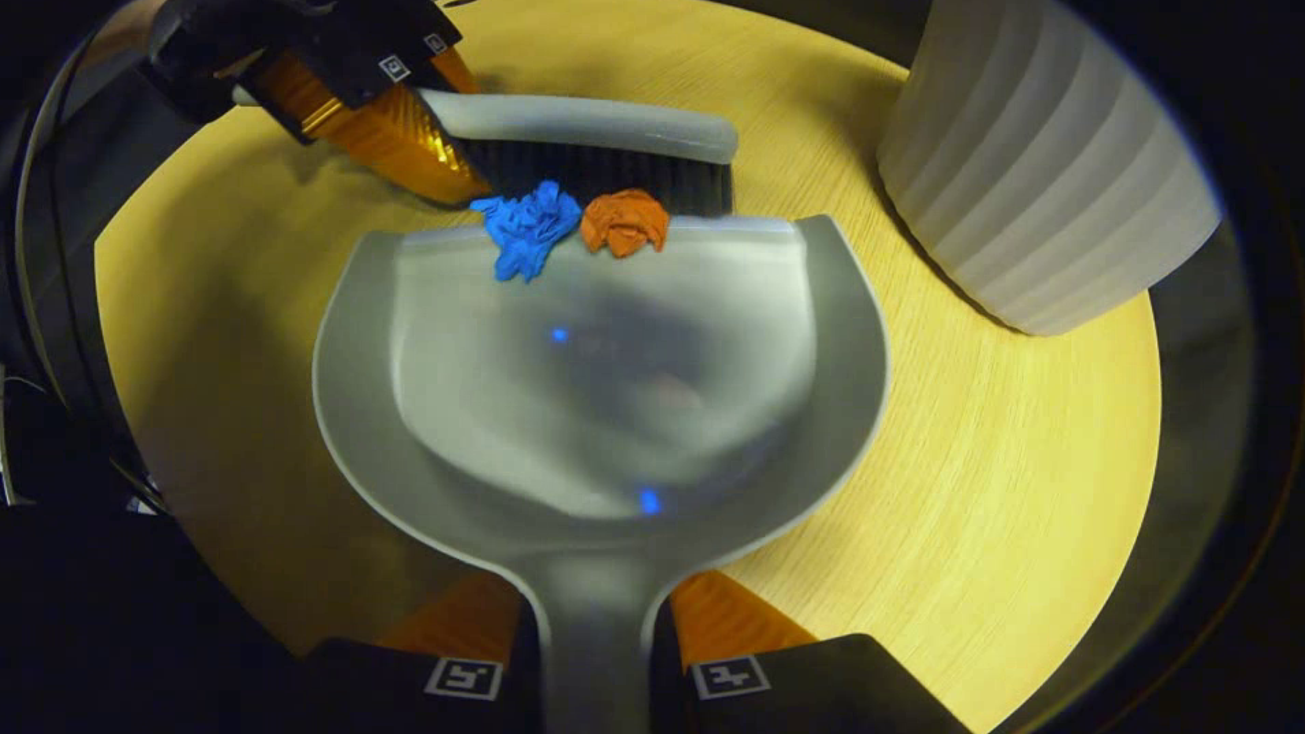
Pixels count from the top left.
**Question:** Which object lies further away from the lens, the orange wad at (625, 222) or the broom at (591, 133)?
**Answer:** the orange wad

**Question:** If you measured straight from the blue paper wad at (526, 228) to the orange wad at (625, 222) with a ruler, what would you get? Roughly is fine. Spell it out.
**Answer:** four centimetres

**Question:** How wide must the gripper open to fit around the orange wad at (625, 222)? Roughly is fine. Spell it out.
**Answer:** four centimetres

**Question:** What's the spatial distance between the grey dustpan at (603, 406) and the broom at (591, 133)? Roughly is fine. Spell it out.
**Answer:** twelve centimetres

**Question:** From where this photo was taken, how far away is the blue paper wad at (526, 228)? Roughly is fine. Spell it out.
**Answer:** eighteen centimetres

